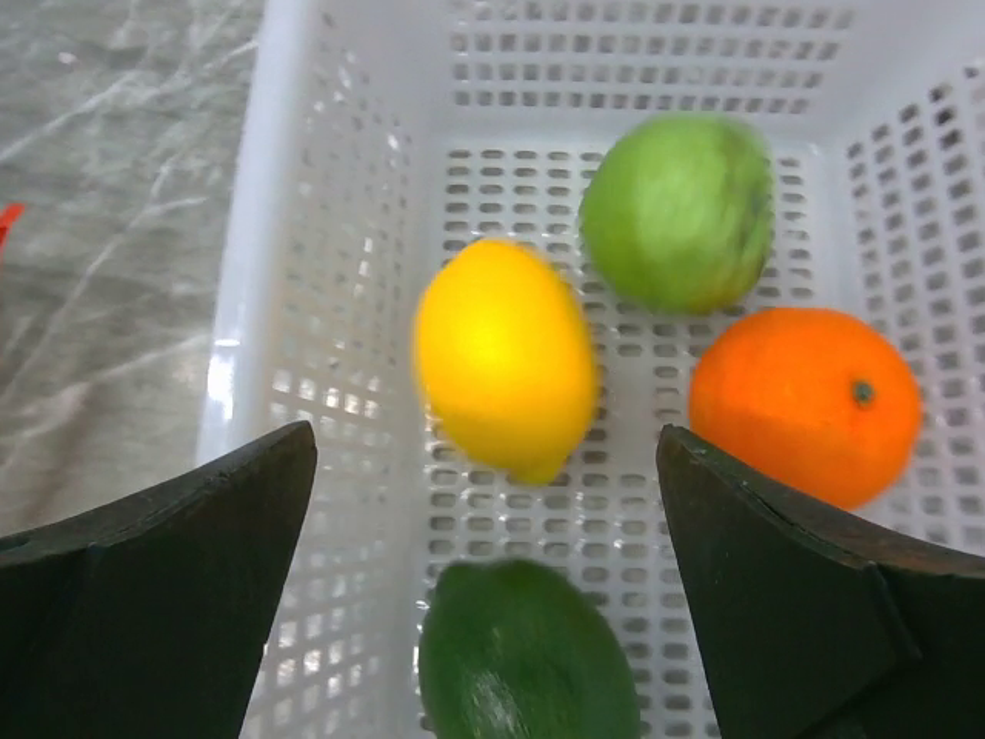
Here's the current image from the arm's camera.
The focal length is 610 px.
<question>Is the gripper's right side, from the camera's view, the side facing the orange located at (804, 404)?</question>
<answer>yes</answer>
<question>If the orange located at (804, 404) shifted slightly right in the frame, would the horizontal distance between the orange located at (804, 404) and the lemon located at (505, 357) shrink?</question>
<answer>no</answer>
